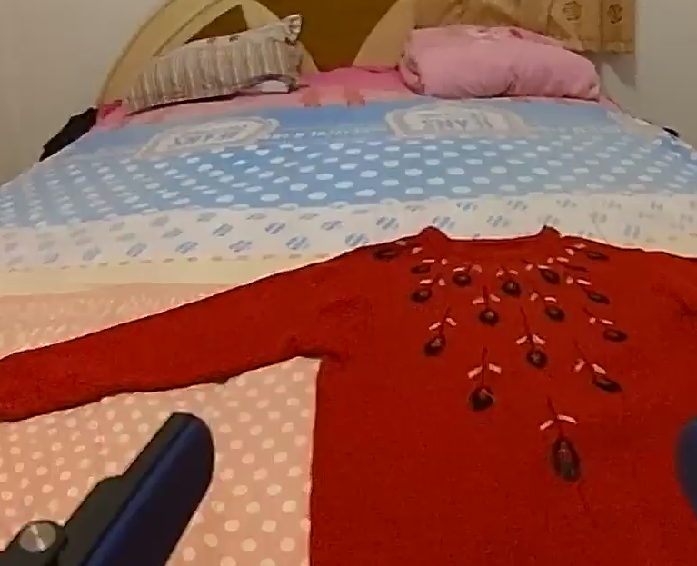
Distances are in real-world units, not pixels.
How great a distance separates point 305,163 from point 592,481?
2.610 feet

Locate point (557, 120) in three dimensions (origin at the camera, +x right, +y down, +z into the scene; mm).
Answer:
(492, -391, 1223)

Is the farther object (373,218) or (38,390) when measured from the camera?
(373,218)

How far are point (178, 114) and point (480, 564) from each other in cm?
154.0

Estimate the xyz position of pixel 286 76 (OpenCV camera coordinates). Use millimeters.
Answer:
(-213, -654, 1696)

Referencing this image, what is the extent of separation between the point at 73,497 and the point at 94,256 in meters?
0.418

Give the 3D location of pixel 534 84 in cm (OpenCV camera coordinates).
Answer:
(51.5, -56.6, 143.9)

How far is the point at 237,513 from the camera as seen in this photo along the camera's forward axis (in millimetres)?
340

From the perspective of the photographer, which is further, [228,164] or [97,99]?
[97,99]

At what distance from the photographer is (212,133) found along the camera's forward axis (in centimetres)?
127.4

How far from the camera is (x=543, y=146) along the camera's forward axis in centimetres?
100.8

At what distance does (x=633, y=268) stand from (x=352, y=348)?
337mm

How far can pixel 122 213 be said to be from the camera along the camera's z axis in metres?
0.841

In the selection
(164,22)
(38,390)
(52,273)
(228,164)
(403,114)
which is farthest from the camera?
(164,22)

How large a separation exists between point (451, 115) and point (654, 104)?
121.3 cm

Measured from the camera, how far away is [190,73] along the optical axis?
5.524 ft

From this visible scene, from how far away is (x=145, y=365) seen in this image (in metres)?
0.481

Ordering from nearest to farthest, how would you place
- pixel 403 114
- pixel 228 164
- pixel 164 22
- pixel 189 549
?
pixel 189 549
pixel 228 164
pixel 403 114
pixel 164 22

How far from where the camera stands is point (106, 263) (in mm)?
679

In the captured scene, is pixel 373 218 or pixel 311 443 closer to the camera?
pixel 311 443

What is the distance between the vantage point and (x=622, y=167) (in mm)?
886

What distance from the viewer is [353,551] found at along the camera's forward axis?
30.3 cm

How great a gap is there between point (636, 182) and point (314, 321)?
0.621 meters
